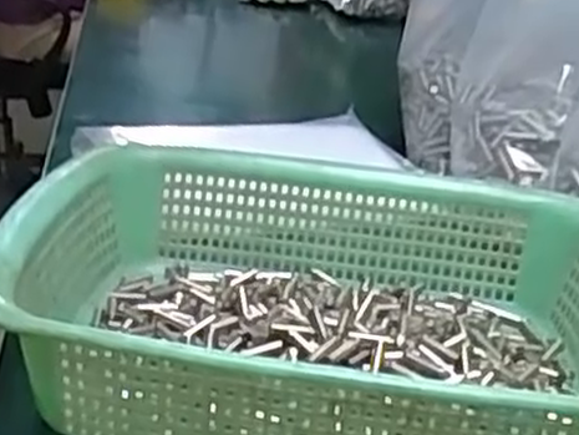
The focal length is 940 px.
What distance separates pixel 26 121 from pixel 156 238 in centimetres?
208.5

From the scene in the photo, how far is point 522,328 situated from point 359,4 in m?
0.972

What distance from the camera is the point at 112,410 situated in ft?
1.229

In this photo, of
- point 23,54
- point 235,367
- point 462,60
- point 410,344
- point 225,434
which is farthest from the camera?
point 23,54

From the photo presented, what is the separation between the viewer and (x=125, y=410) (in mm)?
374

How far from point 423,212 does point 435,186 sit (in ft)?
0.446

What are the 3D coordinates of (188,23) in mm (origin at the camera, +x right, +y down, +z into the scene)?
(-148, -282, 1398)

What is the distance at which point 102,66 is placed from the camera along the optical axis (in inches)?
40.92

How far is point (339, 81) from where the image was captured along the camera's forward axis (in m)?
1.558

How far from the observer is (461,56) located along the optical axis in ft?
2.536

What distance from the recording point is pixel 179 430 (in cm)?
37.5

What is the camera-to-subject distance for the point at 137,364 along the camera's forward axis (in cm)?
35.9

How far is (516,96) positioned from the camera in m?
0.693

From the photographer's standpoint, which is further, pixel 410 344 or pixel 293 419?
pixel 410 344

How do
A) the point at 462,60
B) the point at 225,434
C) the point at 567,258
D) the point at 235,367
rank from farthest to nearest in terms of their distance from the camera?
the point at 462,60 → the point at 567,258 → the point at 225,434 → the point at 235,367

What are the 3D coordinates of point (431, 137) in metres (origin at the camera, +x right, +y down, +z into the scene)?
(0.118, -0.065, 0.789)

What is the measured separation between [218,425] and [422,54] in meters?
0.501

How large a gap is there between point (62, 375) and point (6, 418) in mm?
48

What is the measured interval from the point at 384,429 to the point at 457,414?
2.9 centimetres

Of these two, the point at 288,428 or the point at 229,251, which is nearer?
the point at 288,428

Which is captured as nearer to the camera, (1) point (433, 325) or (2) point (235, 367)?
(2) point (235, 367)

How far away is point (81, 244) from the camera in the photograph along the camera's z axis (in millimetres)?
495

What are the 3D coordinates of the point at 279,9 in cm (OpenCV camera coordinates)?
(-1.6, -31.5, 146.5)
